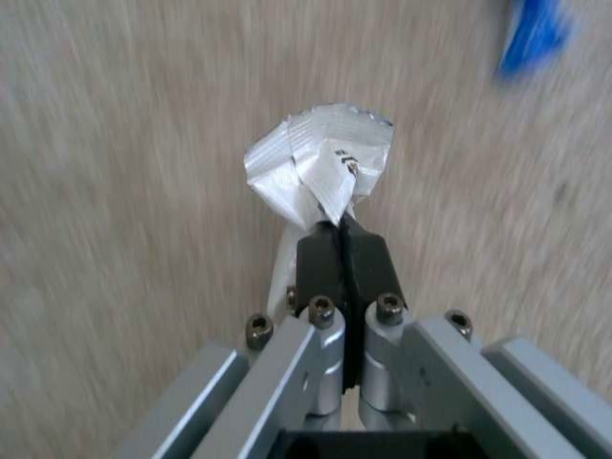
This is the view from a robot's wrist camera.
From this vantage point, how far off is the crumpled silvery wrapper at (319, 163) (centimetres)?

about 13.2 centimetres

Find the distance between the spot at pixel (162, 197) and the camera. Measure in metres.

about 0.159 metres

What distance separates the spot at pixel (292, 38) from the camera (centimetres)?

about 18.9 centimetres

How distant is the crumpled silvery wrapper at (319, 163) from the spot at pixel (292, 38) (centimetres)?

about 8.8 centimetres

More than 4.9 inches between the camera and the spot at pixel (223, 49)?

yep

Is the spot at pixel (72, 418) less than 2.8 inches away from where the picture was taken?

nope

